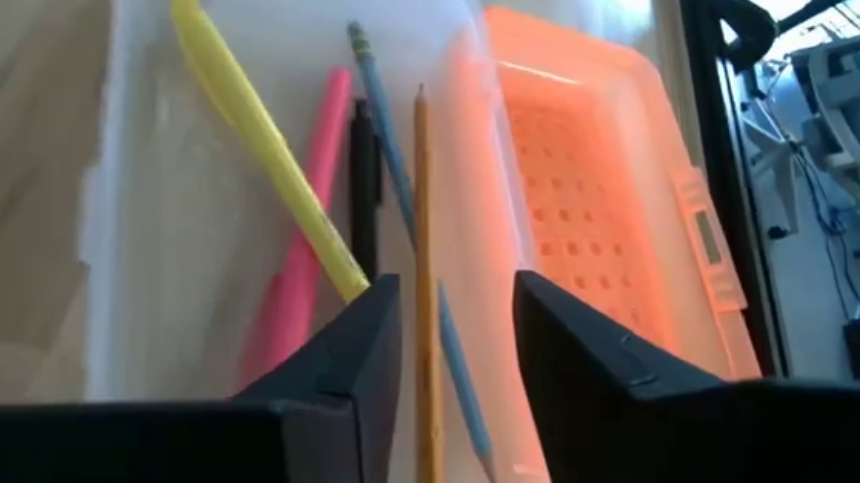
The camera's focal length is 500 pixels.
### Would sliding the yellow pen at 208,54 a little rightward in the image bring it nearer to the orange pencil at 426,305?
Yes

### To crop the pink marker at 280,334 out of this picture while leaving the orange pencil at 426,305 in, which edge, right or left, should the crop come from?
Left

### Which of right or left would make the claim 'the yellow pen at 208,54 isn't on the gripper's ___' a lie, judging by the camera view?
Left

### If the image is covered over from the bottom upward, is the orange pencil at 426,305 hidden before the yellow pen at 208,54?
Yes

### If this image were a map with north pointing down, which of the yellow pen at 208,54 or the orange pencil at 426,305 would lie further north?
The orange pencil

